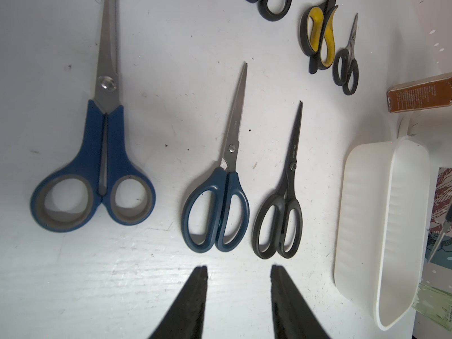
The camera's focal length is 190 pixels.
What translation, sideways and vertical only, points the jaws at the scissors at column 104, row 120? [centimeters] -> left 9.1 cm and up 5.6 cm
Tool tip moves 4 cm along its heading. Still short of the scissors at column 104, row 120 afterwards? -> yes
